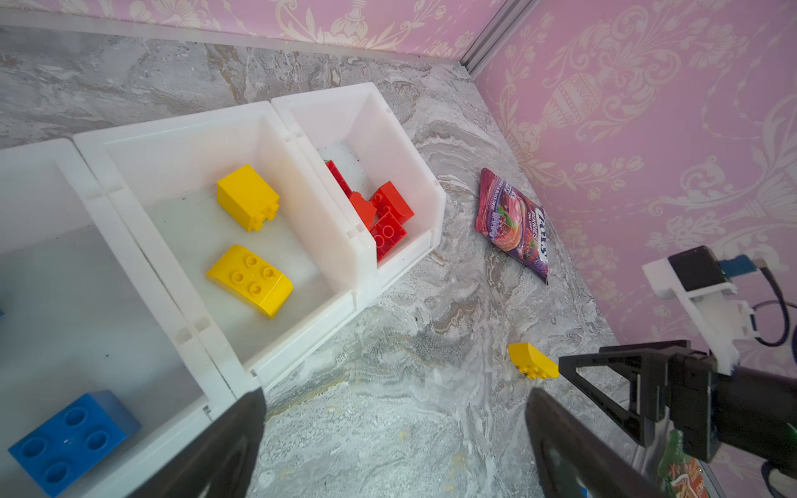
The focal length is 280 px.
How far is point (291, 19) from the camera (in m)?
0.372
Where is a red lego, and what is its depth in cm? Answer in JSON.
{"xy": [388, 201], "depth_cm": 31.7}
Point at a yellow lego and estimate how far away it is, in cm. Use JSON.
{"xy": [239, 272], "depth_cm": 22.4}
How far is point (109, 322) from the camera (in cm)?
19.5
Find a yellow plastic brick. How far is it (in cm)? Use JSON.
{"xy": [529, 360], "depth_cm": 35.1}
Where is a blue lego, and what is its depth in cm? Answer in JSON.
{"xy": [70, 447], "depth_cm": 14.3}
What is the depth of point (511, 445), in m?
0.328
